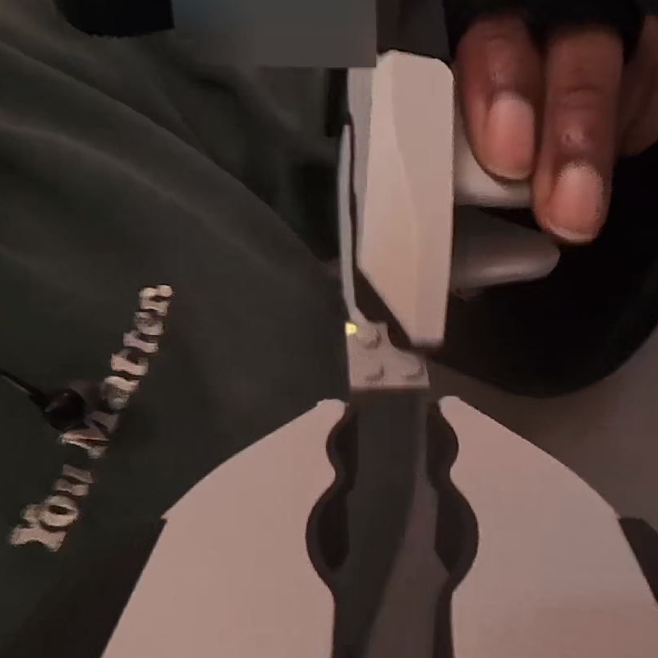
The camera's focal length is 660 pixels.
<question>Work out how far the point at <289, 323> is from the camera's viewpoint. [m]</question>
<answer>0.329 metres.</answer>
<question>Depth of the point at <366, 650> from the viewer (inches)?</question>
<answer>10.2 inches.</answer>
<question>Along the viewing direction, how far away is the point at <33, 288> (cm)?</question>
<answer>28.8 centimetres.</answer>
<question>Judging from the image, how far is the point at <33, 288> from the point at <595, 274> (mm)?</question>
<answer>224 millimetres.</answer>
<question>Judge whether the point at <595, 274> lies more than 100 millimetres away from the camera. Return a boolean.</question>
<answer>True</answer>
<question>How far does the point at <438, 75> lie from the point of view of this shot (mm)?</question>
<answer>138 millimetres.</answer>
